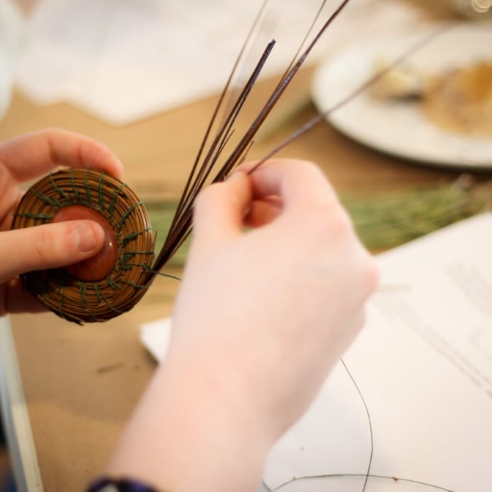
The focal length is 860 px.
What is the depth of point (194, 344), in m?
0.294
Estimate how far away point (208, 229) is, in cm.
31.1
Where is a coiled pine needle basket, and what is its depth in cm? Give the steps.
Location: (117, 232)
Edge pixels: (72, 169), (108, 318)
Size in pixels = sqrt((108 - 72)^2 + (318 - 169)^2) = 153 px
Real size ≈ 6.7 cm
Depth = focal length * real size / size in pixels = 860 * 6.7 / 153 = 37.7 cm
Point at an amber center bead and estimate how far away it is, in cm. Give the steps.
Location: (100, 259)
Edge pixels: (78, 205), (103, 278)
Size in pixels = sqrt((103 - 78)^2 + (278 - 205)^2) = 77 px
Real size ≈ 3.4 cm
Depth = focal length * real size / size in pixels = 860 * 3.4 / 77 = 38.0 cm
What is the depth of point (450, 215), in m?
0.506
